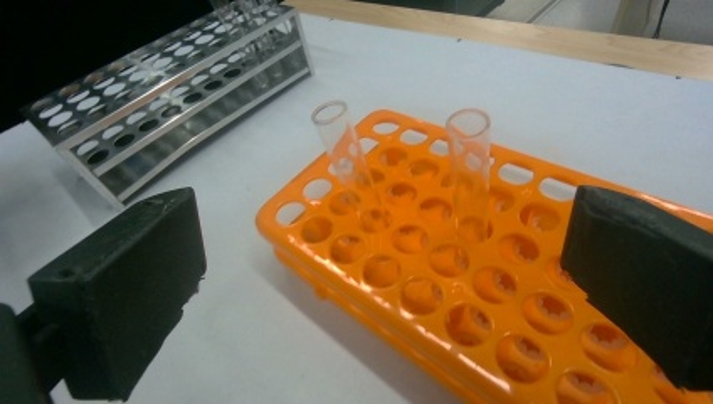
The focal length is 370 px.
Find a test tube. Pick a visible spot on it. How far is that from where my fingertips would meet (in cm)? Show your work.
Where the fingertips would meet: pixel (384, 223), depth ≈ 11.2 cm
Test tube: pixel (468, 122), depth ≈ 13.3 cm
Forward = object depth - fingertip depth = 13.3 - 11.2 = 2.1 cm
Right of the fingertips ≈ 3.2 cm
Down from the fingertips ≈ -3.6 cm
Straight-line distance = √(forward² + right² + down²) = √(2.1² + 3.2² + (-3.6)²) = 5.3 cm
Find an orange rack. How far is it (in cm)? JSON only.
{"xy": [478, 307], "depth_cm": 15.2}
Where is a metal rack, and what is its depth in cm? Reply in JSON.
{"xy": [125, 120], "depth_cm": 30.5}
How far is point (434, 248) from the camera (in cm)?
17.4
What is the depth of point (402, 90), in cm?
36.0
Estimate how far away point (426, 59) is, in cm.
39.1
